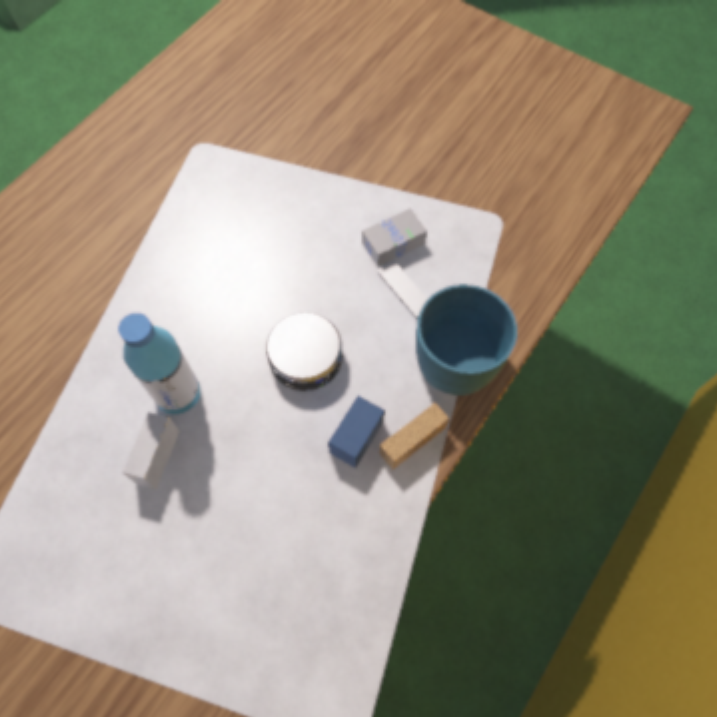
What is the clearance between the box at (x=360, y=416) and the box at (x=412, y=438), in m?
0.013
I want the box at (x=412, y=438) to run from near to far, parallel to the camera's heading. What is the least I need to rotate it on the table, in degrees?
51
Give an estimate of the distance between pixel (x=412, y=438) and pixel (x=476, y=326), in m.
0.164
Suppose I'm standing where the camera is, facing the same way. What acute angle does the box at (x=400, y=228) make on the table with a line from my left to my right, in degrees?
29
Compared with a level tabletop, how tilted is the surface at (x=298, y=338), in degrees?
0
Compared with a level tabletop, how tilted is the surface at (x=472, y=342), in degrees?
1
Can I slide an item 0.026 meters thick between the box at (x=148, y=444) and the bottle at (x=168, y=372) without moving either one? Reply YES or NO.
NO
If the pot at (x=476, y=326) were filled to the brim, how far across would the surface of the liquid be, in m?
0.097
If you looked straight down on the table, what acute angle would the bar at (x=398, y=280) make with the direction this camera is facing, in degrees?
35
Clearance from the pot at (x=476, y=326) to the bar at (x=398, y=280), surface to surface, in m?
0.020
